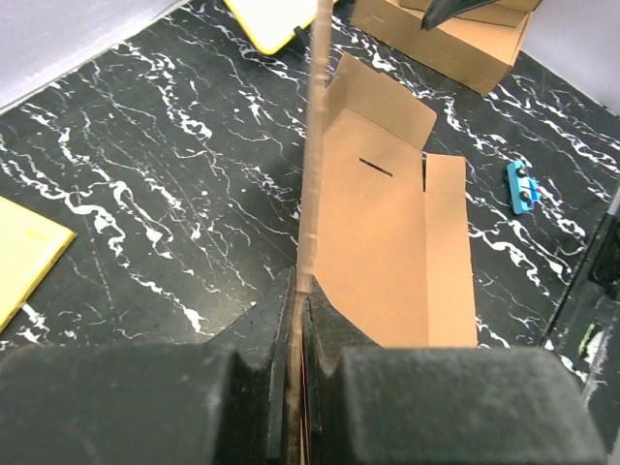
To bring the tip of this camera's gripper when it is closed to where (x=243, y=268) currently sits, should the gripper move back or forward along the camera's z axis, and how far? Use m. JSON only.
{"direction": "forward", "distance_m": 0.300}

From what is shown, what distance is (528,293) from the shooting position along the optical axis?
50.3 centimetres

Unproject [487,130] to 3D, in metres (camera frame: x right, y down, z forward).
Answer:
(0.293, -0.166, 0.597)

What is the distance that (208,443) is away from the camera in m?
0.033

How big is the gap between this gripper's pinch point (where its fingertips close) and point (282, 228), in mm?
330

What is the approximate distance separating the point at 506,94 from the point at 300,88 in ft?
1.164

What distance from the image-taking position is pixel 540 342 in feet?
1.573

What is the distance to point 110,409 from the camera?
30mm

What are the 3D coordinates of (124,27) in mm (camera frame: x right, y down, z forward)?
(-259, -301, 545)

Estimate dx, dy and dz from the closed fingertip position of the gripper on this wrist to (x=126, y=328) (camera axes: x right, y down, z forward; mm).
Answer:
(-187, 81, 254)

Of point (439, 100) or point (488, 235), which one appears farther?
point (439, 100)

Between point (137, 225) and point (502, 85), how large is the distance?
61.9 cm

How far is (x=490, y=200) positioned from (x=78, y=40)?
2.021 ft

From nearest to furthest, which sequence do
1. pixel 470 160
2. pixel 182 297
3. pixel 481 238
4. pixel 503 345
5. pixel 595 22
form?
pixel 182 297
pixel 503 345
pixel 481 238
pixel 470 160
pixel 595 22

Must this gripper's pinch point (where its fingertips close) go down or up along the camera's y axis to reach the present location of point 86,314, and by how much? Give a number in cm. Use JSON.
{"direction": "down", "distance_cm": 6.6}

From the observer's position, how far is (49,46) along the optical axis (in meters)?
0.486

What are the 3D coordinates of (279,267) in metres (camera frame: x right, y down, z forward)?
(-0.028, 0.039, 0.457)

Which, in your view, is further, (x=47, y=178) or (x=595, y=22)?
(x=595, y=22)

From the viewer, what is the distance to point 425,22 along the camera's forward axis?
29.7cm

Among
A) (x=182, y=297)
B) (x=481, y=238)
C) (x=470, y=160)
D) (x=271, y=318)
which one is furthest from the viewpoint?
(x=470, y=160)

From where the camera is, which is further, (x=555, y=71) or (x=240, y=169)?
(x=555, y=71)

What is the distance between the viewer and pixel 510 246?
20.66 inches

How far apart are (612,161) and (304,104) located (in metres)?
0.519

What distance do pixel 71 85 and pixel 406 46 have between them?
1.657ft

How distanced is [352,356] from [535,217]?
617mm

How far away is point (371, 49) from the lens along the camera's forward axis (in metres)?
0.618

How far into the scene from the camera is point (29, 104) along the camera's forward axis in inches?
18.90
